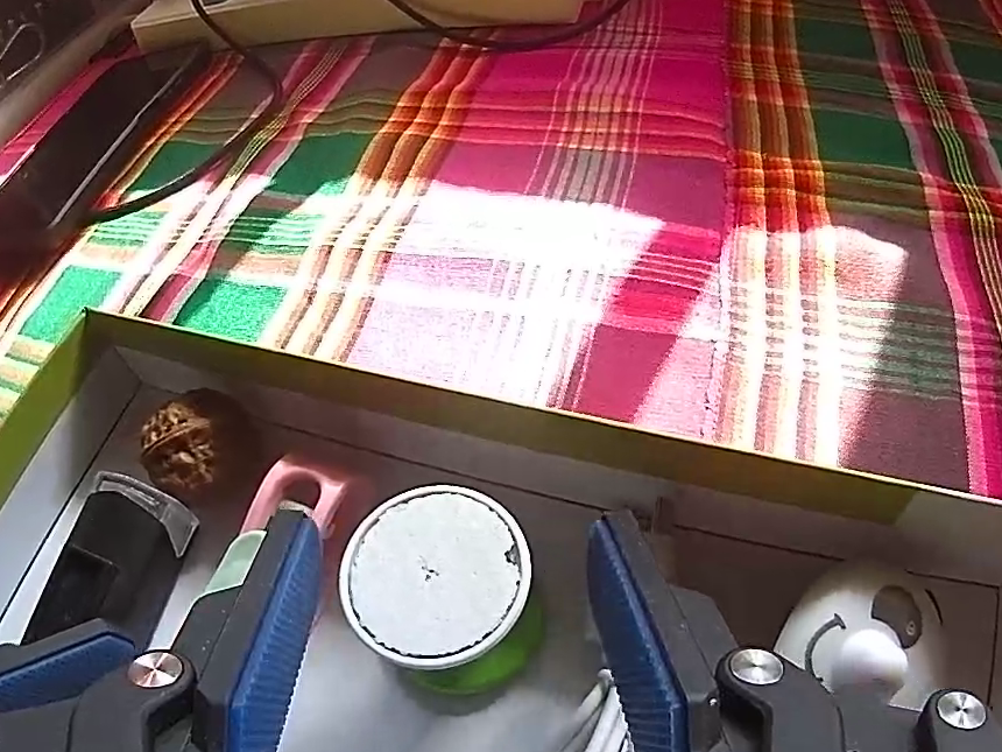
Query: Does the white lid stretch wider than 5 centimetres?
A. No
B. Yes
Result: A. No
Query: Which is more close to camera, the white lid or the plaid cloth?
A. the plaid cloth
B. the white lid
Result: B. the white lid
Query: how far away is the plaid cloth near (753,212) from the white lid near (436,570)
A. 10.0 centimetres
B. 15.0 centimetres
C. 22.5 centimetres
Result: B. 15.0 centimetres
